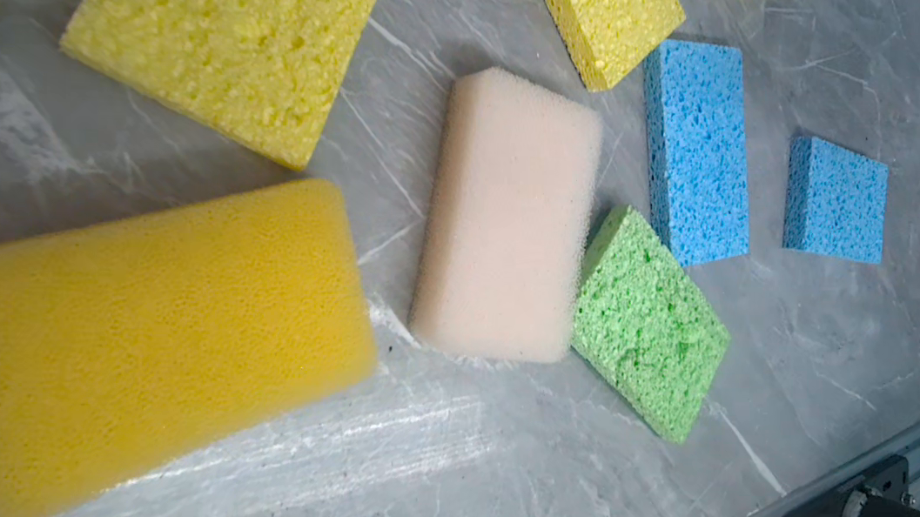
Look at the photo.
Prompt: Interpolating halfway from the smooth pale sponge near [523, 140] toward the blue sponge near [692, 75], is the new point to the right or left of where you started?
a: right
b: left
Response: a

Prompt: If the image is turned a quarter turn clockwise, does the yellow smooth sponge near [117, 339] end up higher or lower than the blue sponge near [692, 75]?
a: higher
b: lower
Response: a

Prompt: Turn the photo upside down with a half-turn. Is the yellow smooth sponge near [117, 339] then to the right or left of the green sponge near [651, 336]?
a: right
b: left
Response: a

Prompt: Going from the top of the image toward the bottom, which do you get to later: the smooth pale sponge near [523, 140] or the green sponge near [651, 336]?
a: the green sponge
b: the smooth pale sponge
Response: a

Prompt: Which would a lidar pulse from the camera bounce back from sooner: the yellow smooth sponge near [117, 339] or the green sponge near [651, 336]?
a: the yellow smooth sponge
b: the green sponge
Response: a

Prompt: If this photo were flipped top to bottom, which half would the green sponge near [651, 336] appear in, right or left?
a: right
b: left
Response: a

